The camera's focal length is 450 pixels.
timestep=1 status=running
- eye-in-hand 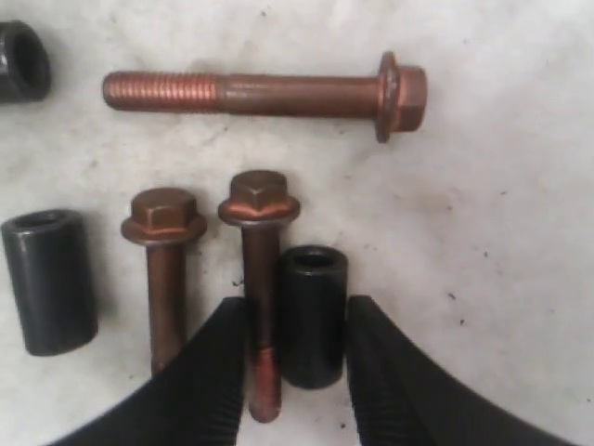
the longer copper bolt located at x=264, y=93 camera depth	106 millimetres
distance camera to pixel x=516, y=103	117 millimetres
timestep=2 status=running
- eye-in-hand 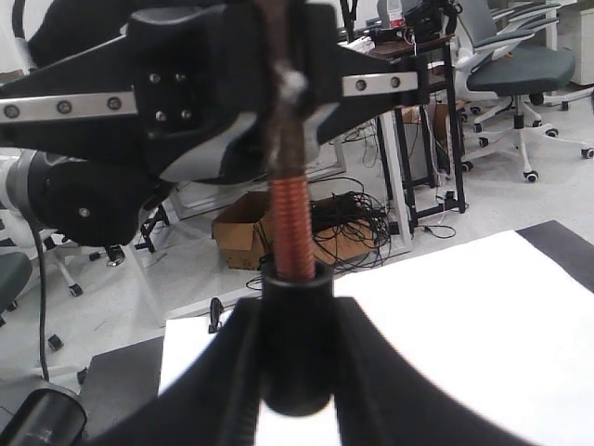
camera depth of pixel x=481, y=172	2586 millimetres
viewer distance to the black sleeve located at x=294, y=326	101 millimetres
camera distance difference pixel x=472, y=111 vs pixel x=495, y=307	2663 millimetres
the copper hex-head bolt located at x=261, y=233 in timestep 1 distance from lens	112 millimetres
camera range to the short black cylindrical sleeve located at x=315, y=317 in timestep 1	113 millimetres
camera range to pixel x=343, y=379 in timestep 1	138 millimetres
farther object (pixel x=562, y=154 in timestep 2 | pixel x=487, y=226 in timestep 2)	Pixel x=562, y=154 in timestep 2
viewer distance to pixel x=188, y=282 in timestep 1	128 millimetres
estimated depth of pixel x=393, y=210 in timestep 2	2243 millimetres
